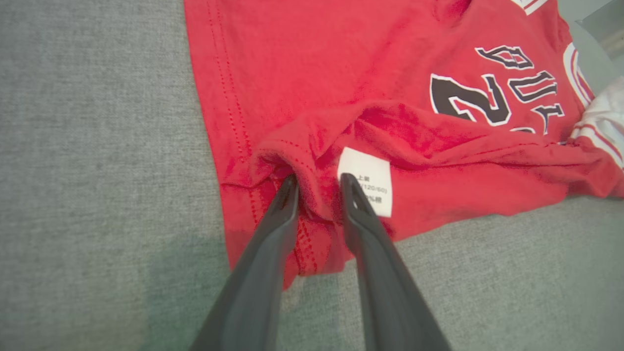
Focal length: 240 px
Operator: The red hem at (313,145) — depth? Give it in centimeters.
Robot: 11.3 centimeters
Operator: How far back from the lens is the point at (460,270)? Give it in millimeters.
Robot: 132 millimeters
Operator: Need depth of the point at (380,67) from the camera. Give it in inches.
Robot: 5.9 inches
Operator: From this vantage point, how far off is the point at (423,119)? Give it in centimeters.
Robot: 13.6 centimeters
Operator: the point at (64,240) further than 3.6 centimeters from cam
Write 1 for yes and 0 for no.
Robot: 1
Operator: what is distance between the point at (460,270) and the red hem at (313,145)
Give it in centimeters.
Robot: 10.7 centimeters
